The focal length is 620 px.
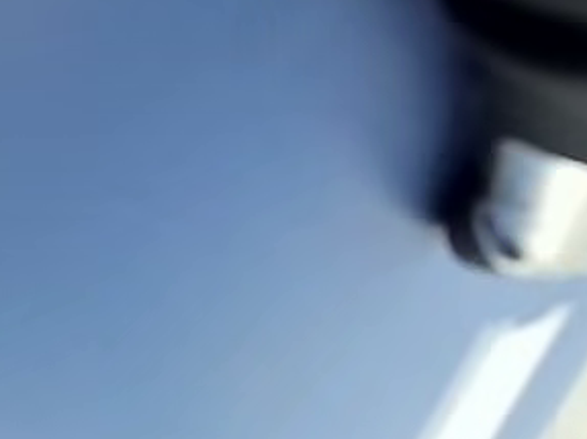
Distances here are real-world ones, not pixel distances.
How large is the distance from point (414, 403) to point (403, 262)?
45 mm

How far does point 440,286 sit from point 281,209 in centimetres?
4.4

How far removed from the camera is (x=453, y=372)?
125 mm

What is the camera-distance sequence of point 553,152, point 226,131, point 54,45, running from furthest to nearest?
1. point 553,152
2. point 226,131
3. point 54,45

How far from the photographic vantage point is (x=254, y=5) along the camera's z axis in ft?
0.204

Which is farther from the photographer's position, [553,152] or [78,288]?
[553,152]

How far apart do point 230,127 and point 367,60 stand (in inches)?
0.79

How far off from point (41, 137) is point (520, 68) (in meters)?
0.060

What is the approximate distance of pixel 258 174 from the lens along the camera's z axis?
7.6cm

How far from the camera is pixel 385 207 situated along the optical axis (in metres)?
0.093

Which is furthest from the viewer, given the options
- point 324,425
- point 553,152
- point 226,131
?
point 324,425

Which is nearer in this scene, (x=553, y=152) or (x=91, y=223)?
(x=91, y=223)

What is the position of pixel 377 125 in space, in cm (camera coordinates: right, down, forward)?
(1.1, -1.3, 8.5)

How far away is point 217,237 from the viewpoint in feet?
0.242

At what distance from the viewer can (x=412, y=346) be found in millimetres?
116

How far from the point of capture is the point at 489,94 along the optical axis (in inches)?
3.44

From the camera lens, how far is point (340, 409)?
0.462 ft

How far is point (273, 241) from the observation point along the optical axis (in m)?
0.083

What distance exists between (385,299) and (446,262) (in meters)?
0.014

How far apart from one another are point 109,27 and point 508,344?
4.25 inches

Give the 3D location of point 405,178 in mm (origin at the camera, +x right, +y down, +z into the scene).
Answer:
(16, -6, 91)

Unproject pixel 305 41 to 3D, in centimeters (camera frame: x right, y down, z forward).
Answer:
(0.1, -2.1, 7.0)
